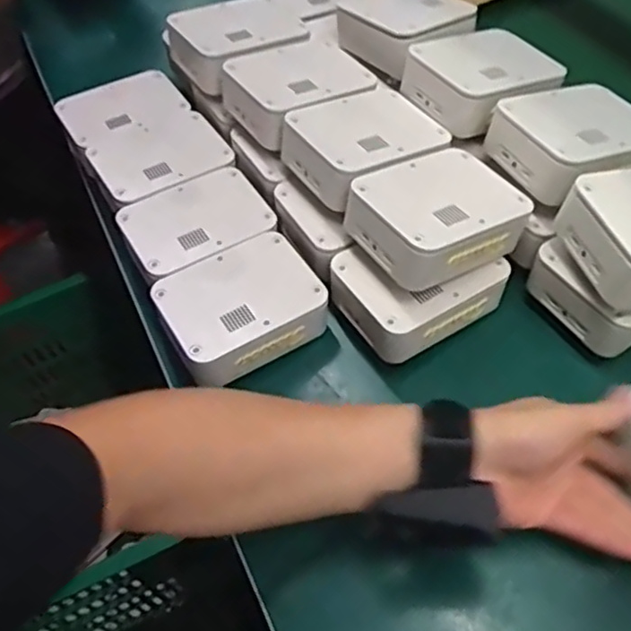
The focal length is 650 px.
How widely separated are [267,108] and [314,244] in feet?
0.426

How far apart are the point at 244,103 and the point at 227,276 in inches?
6.80

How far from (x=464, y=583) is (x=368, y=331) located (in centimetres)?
20.2

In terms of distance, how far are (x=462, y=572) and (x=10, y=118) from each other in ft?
3.230

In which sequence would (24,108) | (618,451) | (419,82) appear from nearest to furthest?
(618,451) → (419,82) → (24,108)

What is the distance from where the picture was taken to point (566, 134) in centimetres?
51.4

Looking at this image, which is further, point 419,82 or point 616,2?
point 616,2

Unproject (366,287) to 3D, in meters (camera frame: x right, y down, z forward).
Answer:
(0.041, -0.023, 0.527)

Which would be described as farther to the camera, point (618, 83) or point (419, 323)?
point (618, 83)

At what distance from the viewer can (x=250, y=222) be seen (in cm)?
59.3

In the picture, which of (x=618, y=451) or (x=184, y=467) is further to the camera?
(x=618, y=451)

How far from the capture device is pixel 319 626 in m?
0.483

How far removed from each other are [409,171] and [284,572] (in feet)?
1.081

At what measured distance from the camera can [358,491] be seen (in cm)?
40.7

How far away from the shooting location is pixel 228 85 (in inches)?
24.60

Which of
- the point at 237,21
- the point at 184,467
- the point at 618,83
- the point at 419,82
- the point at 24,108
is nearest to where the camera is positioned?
the point at 184,467

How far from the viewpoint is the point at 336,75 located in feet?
2.027

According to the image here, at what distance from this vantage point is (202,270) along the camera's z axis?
565 mm

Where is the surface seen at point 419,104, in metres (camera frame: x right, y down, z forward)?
(0.097, -0.196, 0.599)

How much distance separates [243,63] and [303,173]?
0.142 m

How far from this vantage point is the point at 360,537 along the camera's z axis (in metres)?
0.498

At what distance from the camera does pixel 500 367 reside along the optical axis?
61.8 cm

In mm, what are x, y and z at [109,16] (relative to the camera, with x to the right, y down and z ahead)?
(-294, -427, 928)
